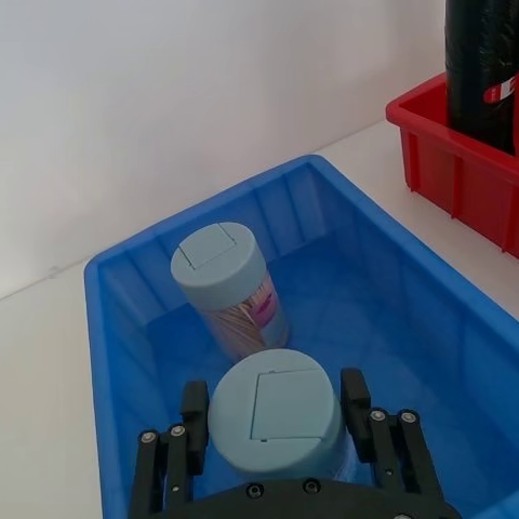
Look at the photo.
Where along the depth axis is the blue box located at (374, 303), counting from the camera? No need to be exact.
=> 27 centimeters
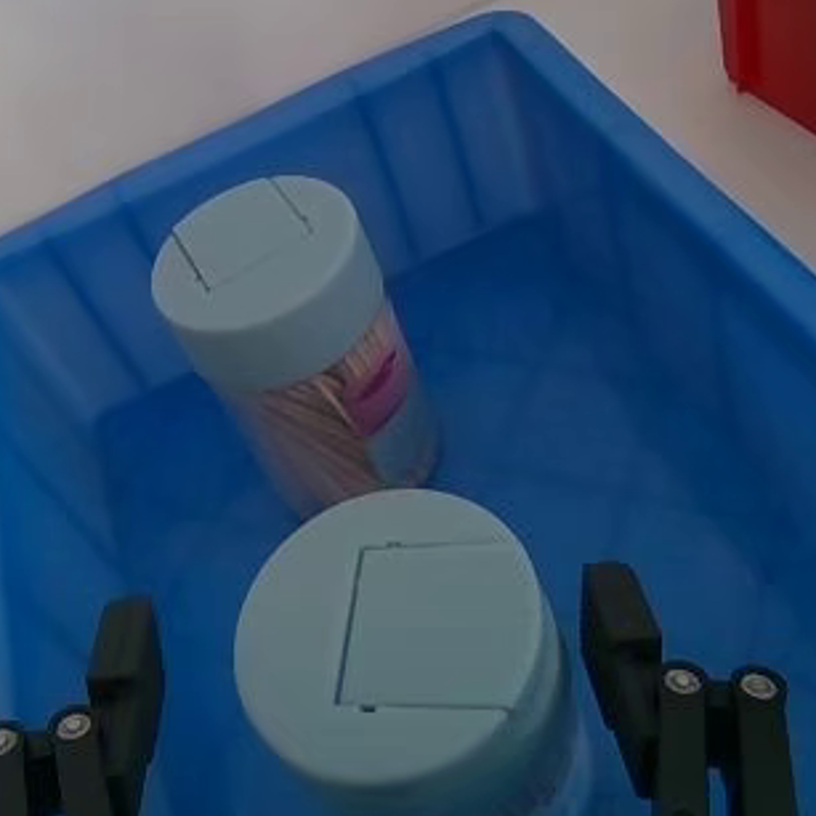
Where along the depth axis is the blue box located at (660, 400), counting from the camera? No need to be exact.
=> 27 centimeters
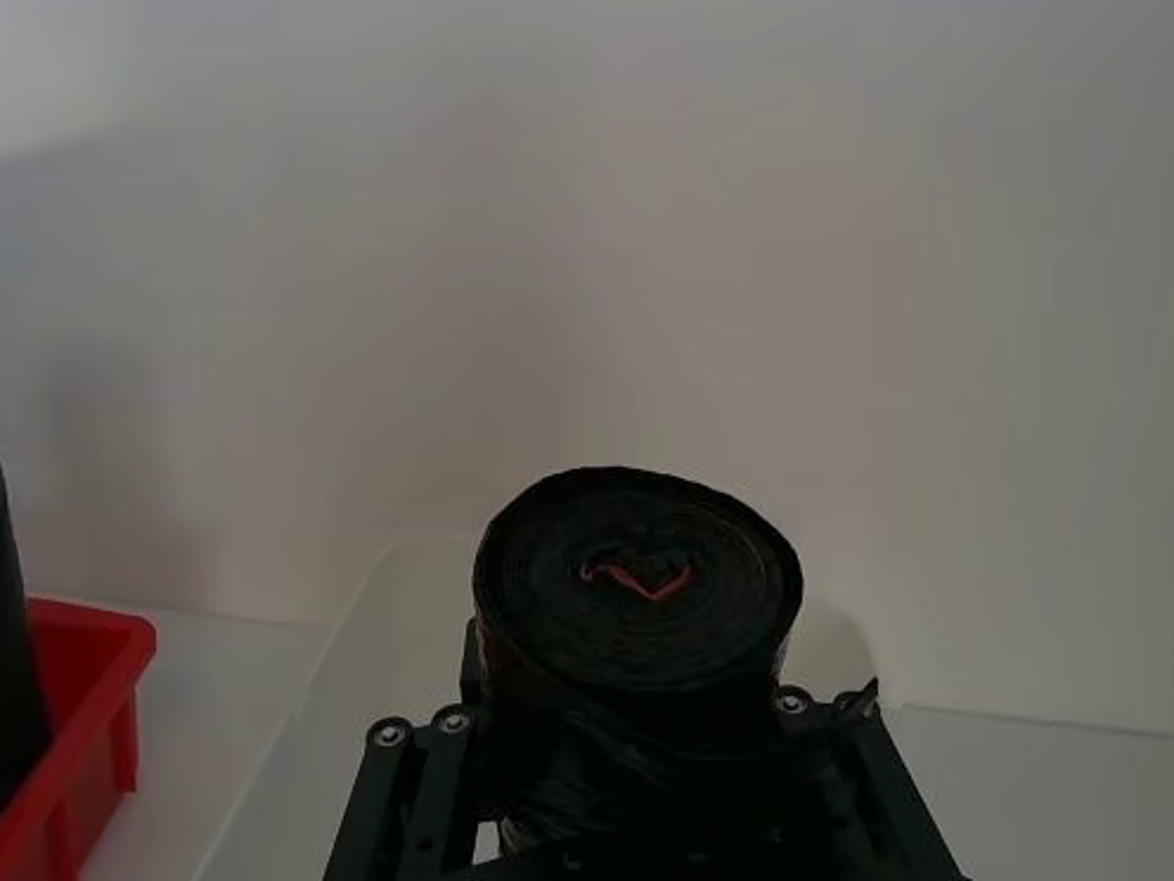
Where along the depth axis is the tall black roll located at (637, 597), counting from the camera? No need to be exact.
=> 13 centimeters
